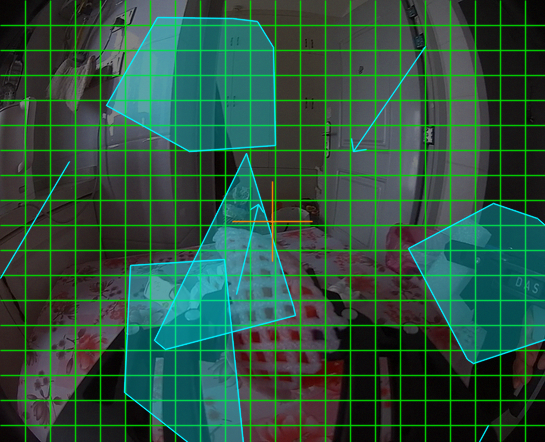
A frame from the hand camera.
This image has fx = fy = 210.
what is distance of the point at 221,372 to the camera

21.1 cm

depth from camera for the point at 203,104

59.4 cm

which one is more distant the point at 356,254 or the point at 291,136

The point at 291,136

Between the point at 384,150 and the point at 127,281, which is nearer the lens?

The point at 127,281

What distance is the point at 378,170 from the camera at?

106.5 cm

